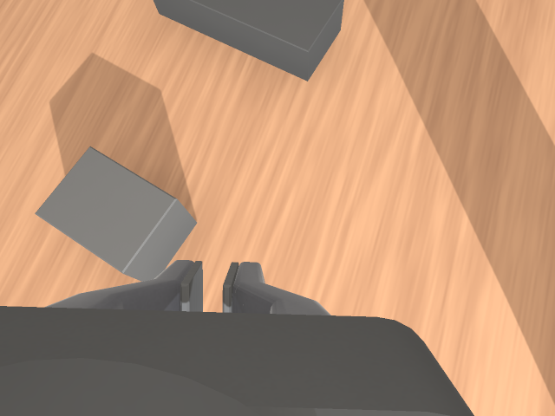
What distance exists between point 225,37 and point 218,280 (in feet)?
0.565

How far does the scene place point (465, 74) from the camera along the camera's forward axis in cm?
28.8

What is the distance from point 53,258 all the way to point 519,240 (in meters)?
0.286

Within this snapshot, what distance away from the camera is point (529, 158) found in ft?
0.873

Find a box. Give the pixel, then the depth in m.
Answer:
[118, 216], 0.220 m

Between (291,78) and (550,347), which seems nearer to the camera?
(550,347)

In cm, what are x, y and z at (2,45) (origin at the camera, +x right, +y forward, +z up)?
(-21.0, 31.9, 12.4)

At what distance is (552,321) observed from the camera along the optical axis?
235 mm

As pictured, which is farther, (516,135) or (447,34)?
(447,34)

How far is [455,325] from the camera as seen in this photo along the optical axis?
23.7cm

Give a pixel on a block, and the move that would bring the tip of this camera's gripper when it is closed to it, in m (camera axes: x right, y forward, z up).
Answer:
[265, 28], offset (0.010, 0.150, 0.142)

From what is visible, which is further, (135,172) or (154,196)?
(135,172)

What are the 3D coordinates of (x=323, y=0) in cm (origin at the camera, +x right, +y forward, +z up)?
(3.0, 27.5, 13.7)

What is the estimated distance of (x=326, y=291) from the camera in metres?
0.247

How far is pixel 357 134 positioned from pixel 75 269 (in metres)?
0.200

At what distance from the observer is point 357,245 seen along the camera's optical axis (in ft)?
0.835

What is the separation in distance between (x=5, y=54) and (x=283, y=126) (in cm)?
22.1

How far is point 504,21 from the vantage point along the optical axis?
30.0 cm

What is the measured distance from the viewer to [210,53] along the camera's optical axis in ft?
1.003
